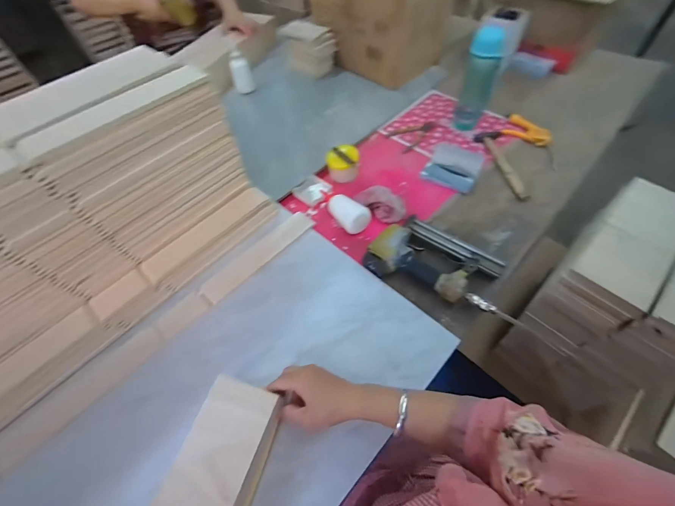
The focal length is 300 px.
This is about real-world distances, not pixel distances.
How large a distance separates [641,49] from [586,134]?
4.759 feet

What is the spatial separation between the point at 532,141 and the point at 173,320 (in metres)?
0.971

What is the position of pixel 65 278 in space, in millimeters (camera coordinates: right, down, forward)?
(-456, 42, 504)

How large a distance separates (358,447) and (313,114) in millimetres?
838

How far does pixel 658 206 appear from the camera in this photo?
19.88 inches

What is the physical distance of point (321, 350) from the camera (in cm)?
52.5

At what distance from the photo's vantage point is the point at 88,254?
0.508m

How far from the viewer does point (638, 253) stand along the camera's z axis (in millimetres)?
462

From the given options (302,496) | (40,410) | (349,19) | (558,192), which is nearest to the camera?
(302,496)

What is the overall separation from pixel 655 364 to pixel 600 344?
0.066 meters

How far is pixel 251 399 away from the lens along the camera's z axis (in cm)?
42.9

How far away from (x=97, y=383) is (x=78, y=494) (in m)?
0.168

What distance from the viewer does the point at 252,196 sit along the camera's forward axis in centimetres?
67.6

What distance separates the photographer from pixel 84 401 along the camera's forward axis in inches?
21.09

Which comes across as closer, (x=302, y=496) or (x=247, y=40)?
(x=302, y=496)

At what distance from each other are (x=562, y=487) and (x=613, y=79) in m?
1.272

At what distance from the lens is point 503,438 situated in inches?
11.46

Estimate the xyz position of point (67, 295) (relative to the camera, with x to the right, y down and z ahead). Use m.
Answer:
(-0.467, 0.074, 0.520)

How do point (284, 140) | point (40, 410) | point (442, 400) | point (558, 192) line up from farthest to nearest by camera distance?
point (284, 140)
point (558, 192)
point (40, 410)
point (442, 400)

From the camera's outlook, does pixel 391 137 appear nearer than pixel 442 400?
No

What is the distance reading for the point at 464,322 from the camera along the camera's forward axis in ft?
1.801

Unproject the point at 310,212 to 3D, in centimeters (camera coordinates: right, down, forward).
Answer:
(-6.8, -9.9, 74.1)

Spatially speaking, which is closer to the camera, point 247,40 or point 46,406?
point 46,406
